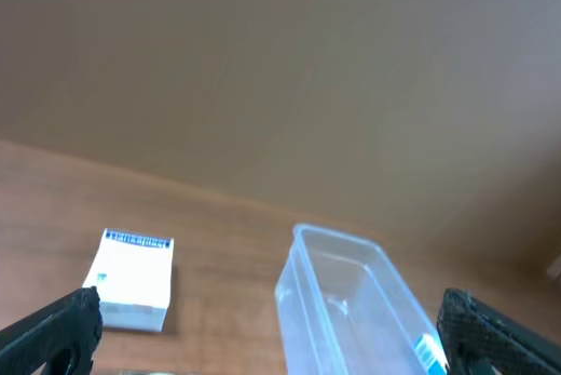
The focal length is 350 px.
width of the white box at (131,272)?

7.7 cm

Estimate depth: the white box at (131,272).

35.0 cm

